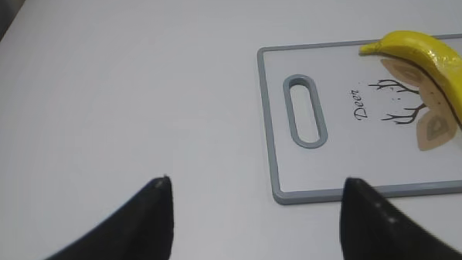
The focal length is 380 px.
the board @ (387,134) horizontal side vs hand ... right
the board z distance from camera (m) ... 0.412
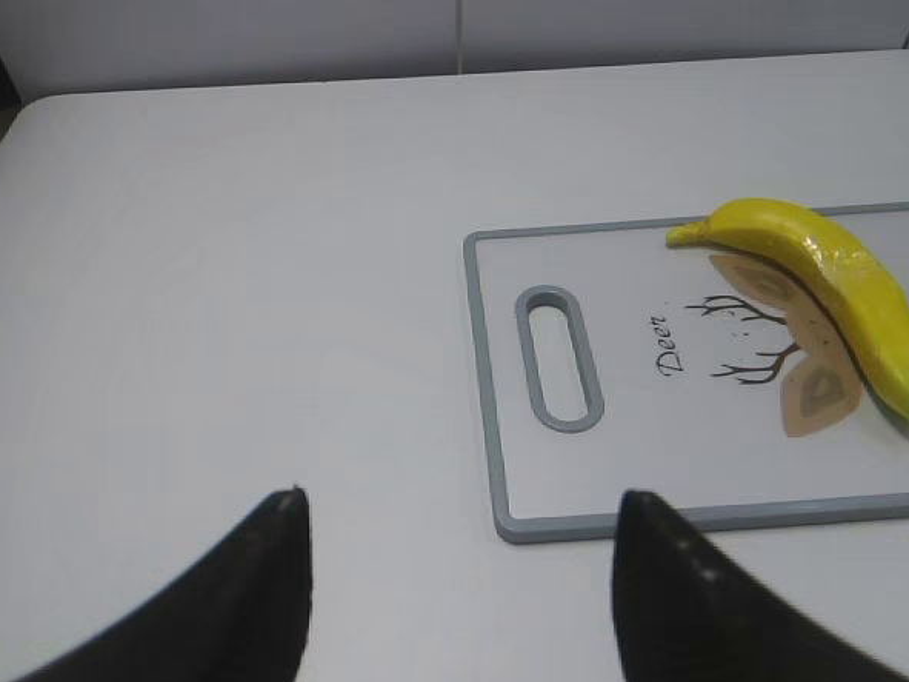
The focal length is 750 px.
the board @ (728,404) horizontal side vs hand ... right
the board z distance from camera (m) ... 0.412
